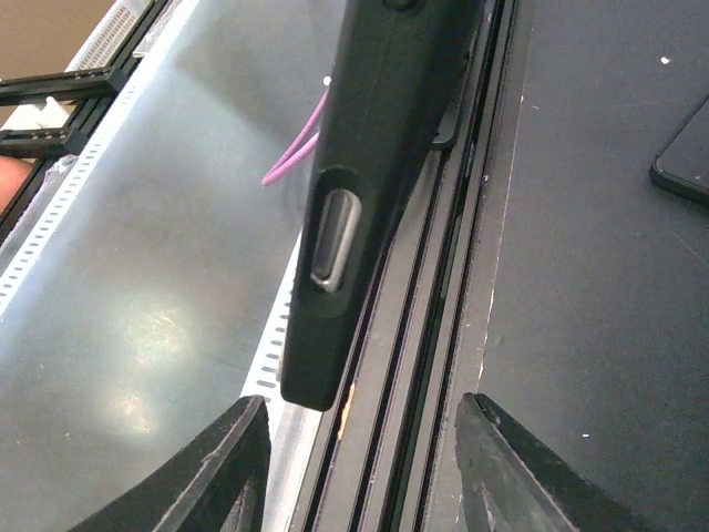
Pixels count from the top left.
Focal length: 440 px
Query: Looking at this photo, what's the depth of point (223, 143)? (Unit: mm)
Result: 491 mm
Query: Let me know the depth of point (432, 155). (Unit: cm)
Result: 38.6 cm
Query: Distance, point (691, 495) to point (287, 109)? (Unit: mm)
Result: 466 mm
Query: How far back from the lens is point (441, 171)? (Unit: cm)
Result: 37.5 cm
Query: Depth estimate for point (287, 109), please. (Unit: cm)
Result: 48.4 cm
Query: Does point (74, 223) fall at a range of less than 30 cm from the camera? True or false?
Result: false
